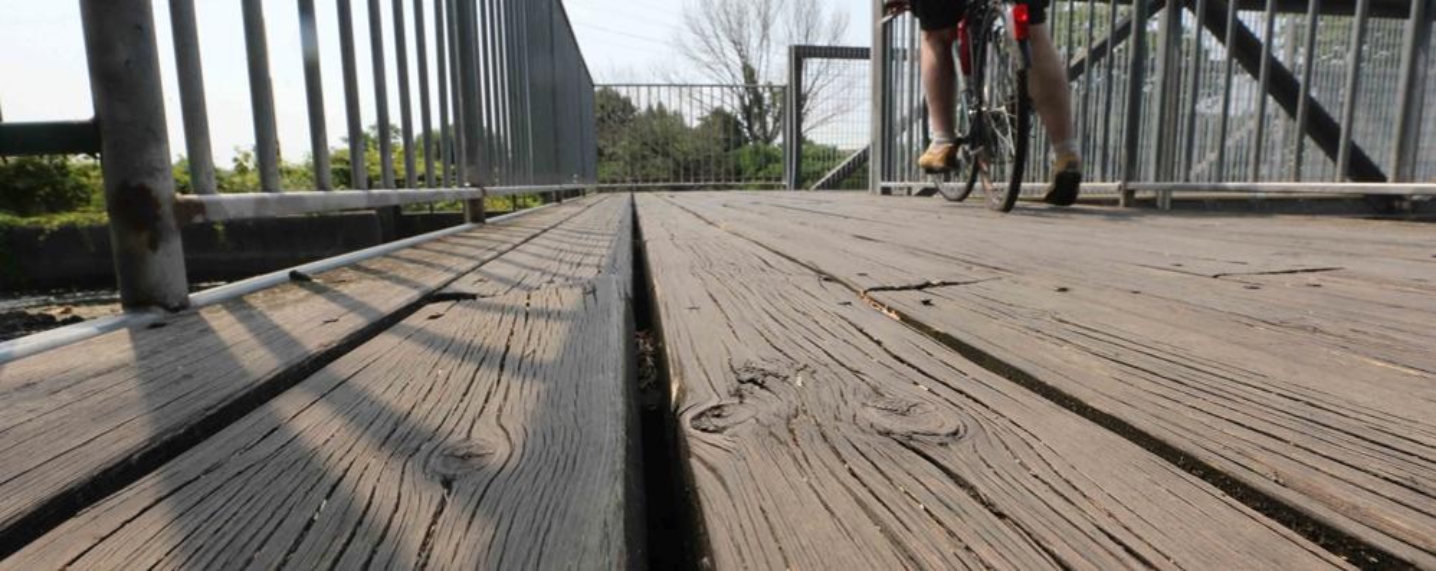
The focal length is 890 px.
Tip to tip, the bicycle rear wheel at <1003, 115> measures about 0.67 m.
